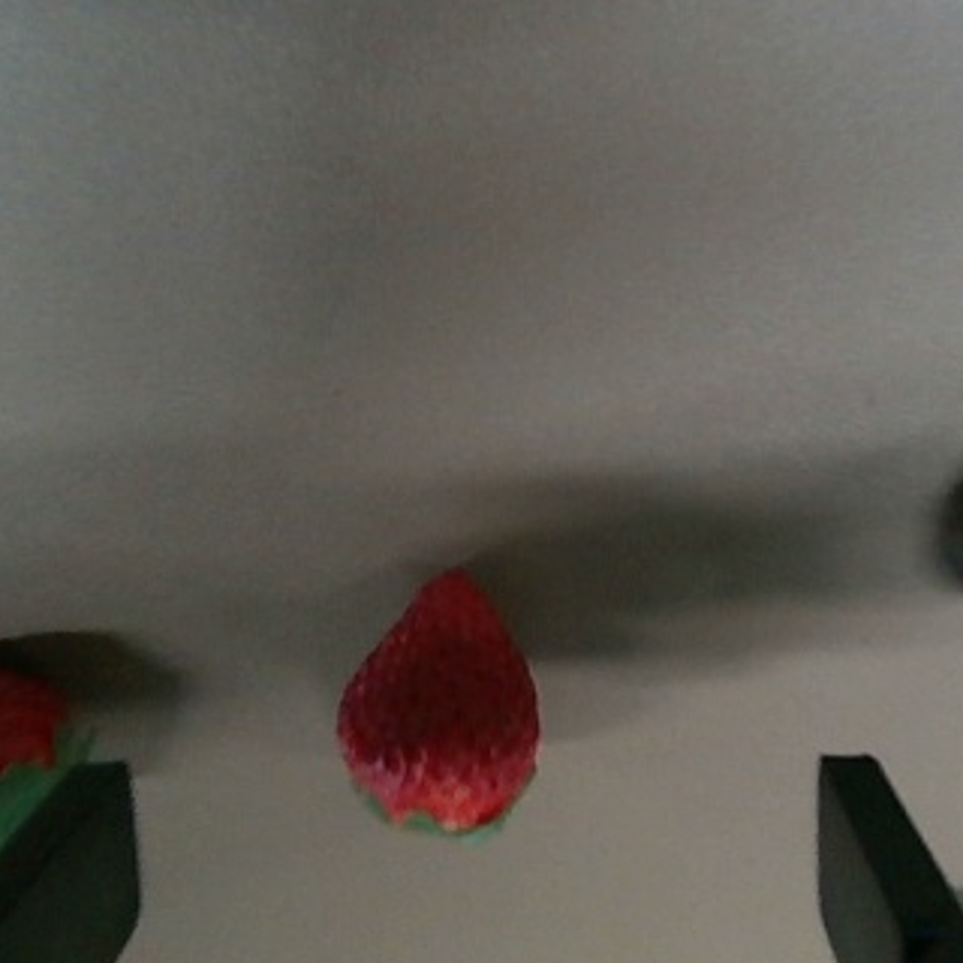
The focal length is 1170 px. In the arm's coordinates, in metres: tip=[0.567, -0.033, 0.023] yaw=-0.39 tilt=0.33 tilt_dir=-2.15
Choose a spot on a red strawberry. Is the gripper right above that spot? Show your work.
Red strawberry: pixel (437, 711)
Where the gripper would land: (487, 716)
Offset right in the image ≈ -0.007 m
Offset up in the image ≈ 0.001 m
Image right, in the arm's axes = (cos(yaw), sin(yaw)) = (cos(-0.39), sin(-0.39)) = (0.925, -0.380)
Image up, in the arm's axes = (-sin(yaw), cos(yaw)) = (0.380, 0.925)
Move = offset right × image right + offset up × image up = -0.007 × (0.925, -0.380) + 0.001 × (0.380, 0.925) = (-0.006, 0.004) m
New position = tip + move = (0.567, -0.033) + (-0.006, 0.004) = (0.561, -0.029) m
Distance to move = √((-0.006)² + 0.004²) = 0.007 m
Lined up (within 0.02 m)? 0.007 < 0.02, so yes
